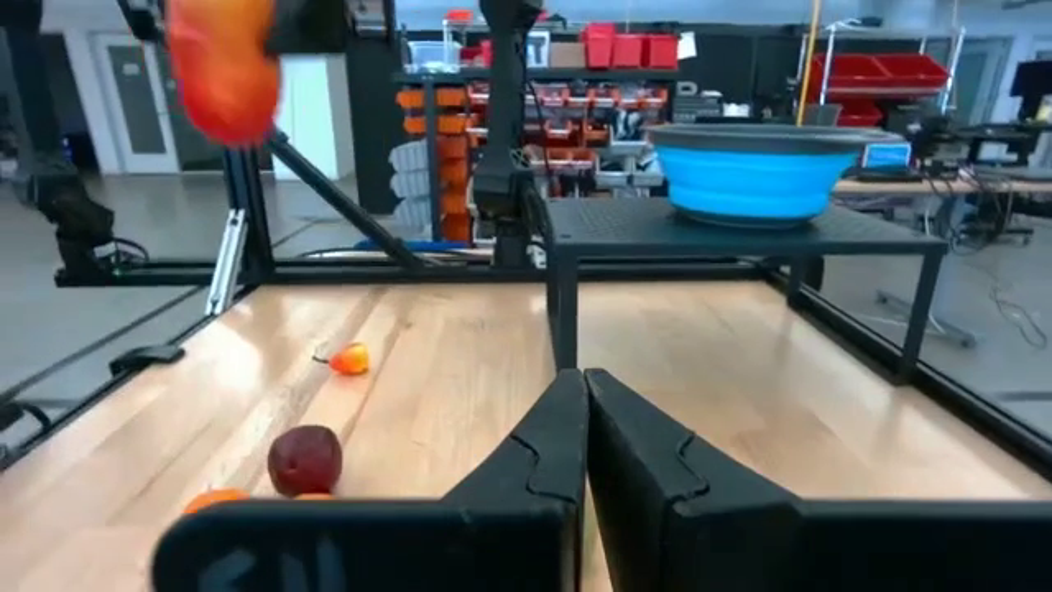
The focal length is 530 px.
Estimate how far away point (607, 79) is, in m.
2.487
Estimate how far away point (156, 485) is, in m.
0.379
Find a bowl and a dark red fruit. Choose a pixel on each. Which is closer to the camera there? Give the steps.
Bowl: at (753, 173), depth ≈ 46.6 cm
Dark red fruit: at (304, 459), depth ≈ 34.8 cm
Comparison: 34.8 < 46.6
Answer: dark red fruit
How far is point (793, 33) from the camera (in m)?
4.527
